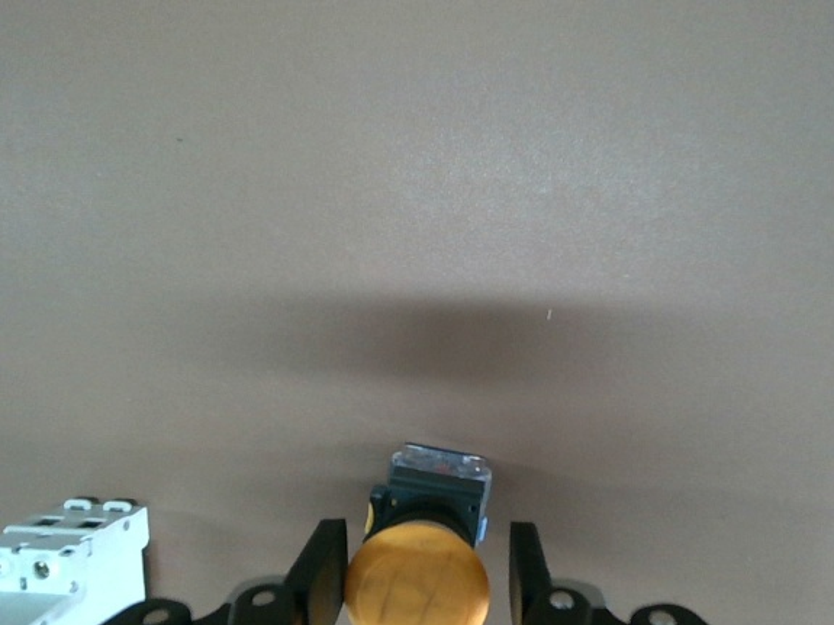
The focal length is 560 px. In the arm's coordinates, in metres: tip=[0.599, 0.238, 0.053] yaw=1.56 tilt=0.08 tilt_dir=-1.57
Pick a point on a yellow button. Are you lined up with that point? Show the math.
Yellow button: pixel (421, 579)
Where the gripper would land: (430, 554)
Gap right in the image ~ 0.001 m
Gap up in the image ~ 0.007 m (as if seen from straight overhead; perspective puts the point's pixel below the landing spot)
Image right, in the arm's axes = (cos(yaw), sin(yaw)) = (cos(1.56), sin(1.56)) = (0.011, 1.000)
Image up, in the arm's axes = (-sin(yaw), cos(yaw)) = (-1.000, 0.011)
Move = gap right * image right + gap up * image up = 0.001 * (0.011, 1.000) + 0.007 * (-1.000, 0.011) = (-0.007, 0.001) m
Goal = tip + move = (0.599, 0.238) + (-0.007, 0.001) = (0.592, 0.239) m
Length of the move = sqrt((-0.007)**2 + 0.001**2) = 0.007 m
Lined up (within 0.02 m)? 0.007 < 0.02, so yes
